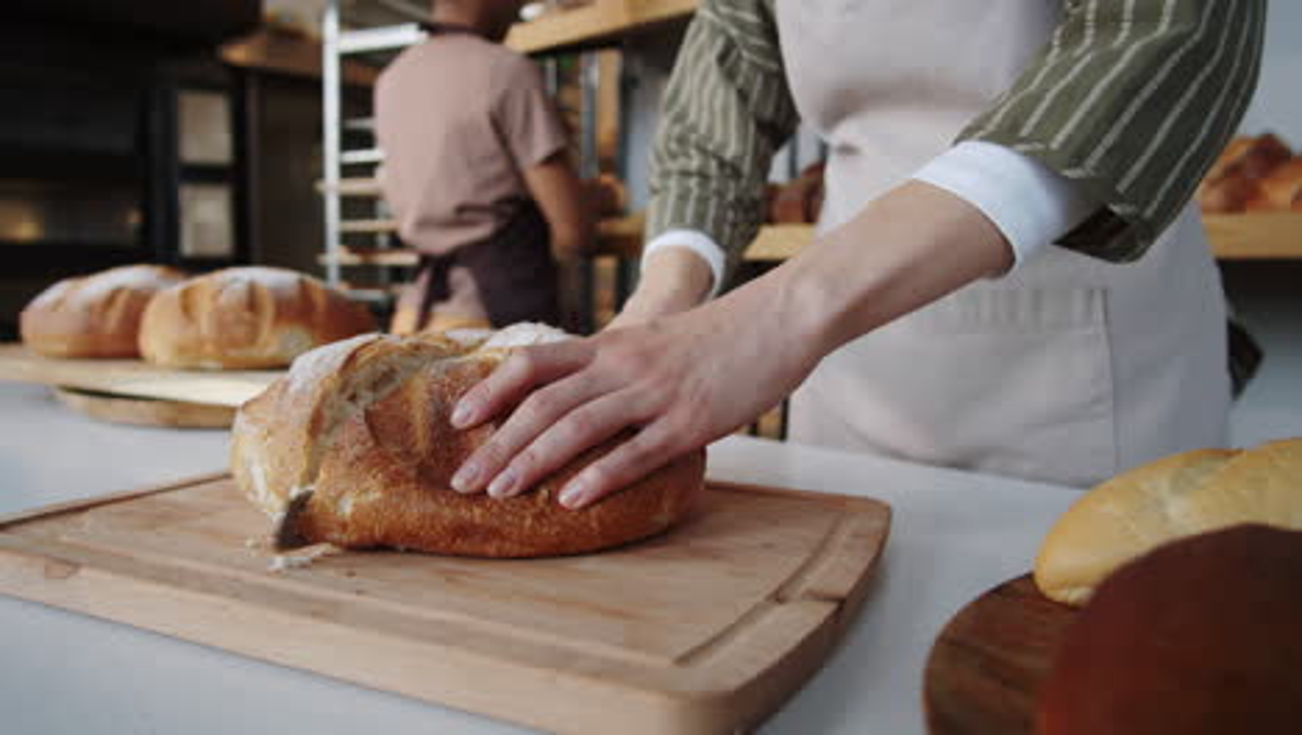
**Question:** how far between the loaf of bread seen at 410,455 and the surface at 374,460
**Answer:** 1.8 centimetres

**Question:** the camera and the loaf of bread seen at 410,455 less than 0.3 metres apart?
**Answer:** Nope

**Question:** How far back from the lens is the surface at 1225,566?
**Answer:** 34.9 centimetres

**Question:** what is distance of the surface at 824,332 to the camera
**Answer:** 58.3 centimetres

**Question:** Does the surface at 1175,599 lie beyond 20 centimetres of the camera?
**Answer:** Yep

